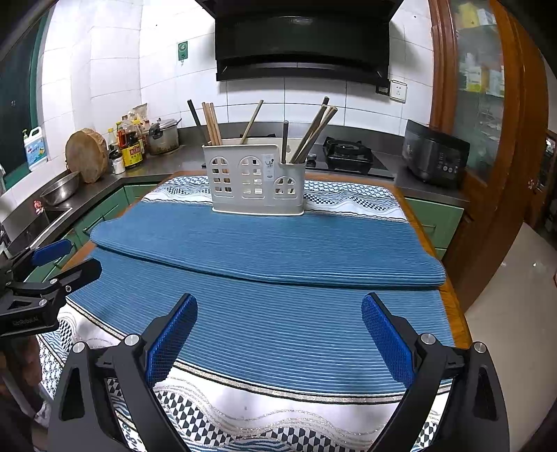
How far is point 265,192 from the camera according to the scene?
39.6 cm

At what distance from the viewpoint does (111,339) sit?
19.8 cm

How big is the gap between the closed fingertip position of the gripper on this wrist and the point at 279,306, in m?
0.14

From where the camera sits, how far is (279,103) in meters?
1.00

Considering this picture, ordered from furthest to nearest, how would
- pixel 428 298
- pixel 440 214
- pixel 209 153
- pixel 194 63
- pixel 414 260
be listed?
pixel 194 63 > pixel 440 214 > pixel 209 153 > pixel 414 260 > pixel 428 298

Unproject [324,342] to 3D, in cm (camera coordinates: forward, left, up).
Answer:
(21.8, -5.3, -12.0)

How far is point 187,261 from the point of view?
0.31 metres

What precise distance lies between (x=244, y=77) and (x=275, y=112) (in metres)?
0.27

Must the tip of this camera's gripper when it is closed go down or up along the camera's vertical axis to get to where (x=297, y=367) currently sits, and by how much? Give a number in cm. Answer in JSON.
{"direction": "down", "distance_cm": 10.1}

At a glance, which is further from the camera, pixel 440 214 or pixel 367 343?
pixel 440 214

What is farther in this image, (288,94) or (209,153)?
(288,94)

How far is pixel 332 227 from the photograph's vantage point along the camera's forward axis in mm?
388

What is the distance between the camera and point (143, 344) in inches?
2.53

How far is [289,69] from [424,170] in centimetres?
79.1

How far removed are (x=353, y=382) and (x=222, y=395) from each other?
5.29 inches

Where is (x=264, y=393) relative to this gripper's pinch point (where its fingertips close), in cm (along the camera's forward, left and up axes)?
(4.2, 1.4, -11.9)

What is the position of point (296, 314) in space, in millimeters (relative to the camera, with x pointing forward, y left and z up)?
(251, -24, -95)

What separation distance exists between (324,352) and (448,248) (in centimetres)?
90.7

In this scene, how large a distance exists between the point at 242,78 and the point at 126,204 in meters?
0.88

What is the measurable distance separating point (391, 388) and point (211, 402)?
18.7 centimetres

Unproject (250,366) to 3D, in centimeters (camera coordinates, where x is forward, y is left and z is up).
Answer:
(19.6, 2.9, -13.8)

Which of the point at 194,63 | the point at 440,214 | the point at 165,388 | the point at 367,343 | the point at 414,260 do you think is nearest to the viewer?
the point at 165,388

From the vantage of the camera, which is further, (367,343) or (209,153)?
(209,153)

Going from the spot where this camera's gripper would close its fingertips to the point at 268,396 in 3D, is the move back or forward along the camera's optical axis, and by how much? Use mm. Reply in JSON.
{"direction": "forward", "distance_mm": 39}

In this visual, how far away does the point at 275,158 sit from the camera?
0.35 meters

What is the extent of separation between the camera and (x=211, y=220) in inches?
16.28

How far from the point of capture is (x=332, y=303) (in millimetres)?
262
